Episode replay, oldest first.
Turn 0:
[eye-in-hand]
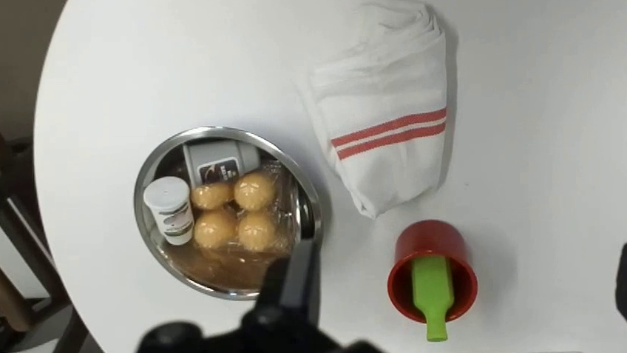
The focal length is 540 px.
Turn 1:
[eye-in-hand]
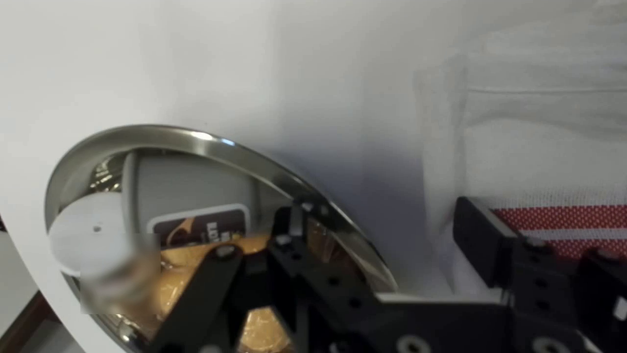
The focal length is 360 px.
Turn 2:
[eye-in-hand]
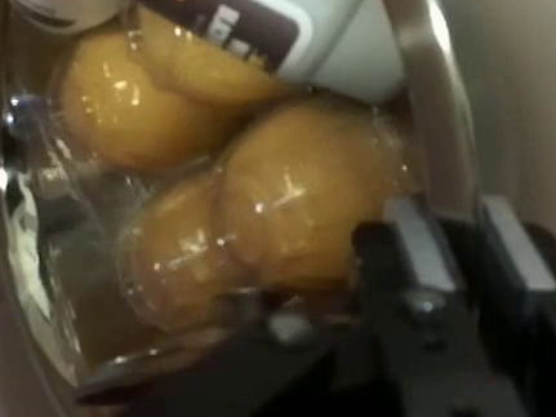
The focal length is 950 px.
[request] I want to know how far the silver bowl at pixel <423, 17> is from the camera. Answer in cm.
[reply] 15.7
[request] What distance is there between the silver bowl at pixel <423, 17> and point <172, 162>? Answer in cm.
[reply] 9.2
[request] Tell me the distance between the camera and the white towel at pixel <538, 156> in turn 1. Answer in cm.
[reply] 14.5
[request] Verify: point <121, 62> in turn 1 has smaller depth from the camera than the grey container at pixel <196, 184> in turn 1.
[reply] no
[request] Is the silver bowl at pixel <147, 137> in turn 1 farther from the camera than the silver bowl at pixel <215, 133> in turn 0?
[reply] no
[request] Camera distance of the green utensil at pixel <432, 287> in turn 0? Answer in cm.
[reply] 52.9
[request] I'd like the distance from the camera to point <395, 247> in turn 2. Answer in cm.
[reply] 15.3
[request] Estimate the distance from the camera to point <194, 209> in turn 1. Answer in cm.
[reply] 15.2
